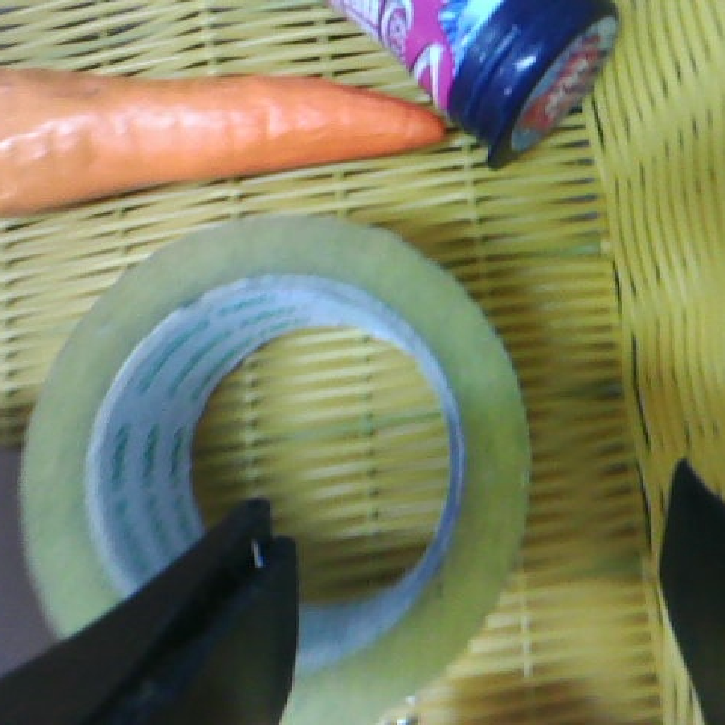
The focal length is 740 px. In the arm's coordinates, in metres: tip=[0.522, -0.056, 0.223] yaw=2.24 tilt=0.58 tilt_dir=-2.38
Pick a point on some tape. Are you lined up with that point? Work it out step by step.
Tape: at (106, 475)
Spot straight below the gripper: (489, 539)
Offset right in the picture ≈ -0.083 m
Offset up in the picture ≈ 0.016 m
Picture right, in the arm's axes = (cos(yaw), sin(yaw)) = (cos(2.24), sin(2.24)) = (-0.620, 0.784)
Picture up, in the arm's axes = (-sin(yaw), cos(yaw)) = (-0.784, -0.620)
Move = offset right · picture right + offset up · picture up = -0.083 · (-0.620, 0.784) + 0.016 · (-0.784, -0.620) = (0.039, -0.075) m
Goal = tip + move = (0.522, -0.056) + (0.039, -0.075) = (0.561, -0.131) m
Distance to move = √(0.039² + (-0.075)²) = 0.085 m
Lined up (within 0.02 m)? 0.085 ≥ 0.02, so no
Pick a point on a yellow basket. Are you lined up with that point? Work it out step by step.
Yellow basket: at (639, 280)
Spot straight below the gripper: (489, 539)
Offset right in the picture ≈ 0.041 m
Offset up in the picture ≈ 0.065 m
Picture right, in the arm's axes = (cos(yaw), sin(yaw)) = (cos(2.24), sin(2.24)) = (-0.620, 0.784)
Picture up, in the arm's axes = (-sin(yaw), cos(yaw)) = (-0.784, -0.620)
Move = offset right · picture right + offset up · picture up = 0.041 · (-0.620, 0.784) + 0.065 · (-0.784, -0.620) = (-0.076, -0.008) m
Goal = tip + move = (0.522, -0.056) + (-0.076, -0.008) = (0.446, -0.064) m
Distance to move = √((-0.076)² + (-0.008)²) = 0.076 m
Lined up (within 0.02 m)? 0.076 ≥ 0.02, so no
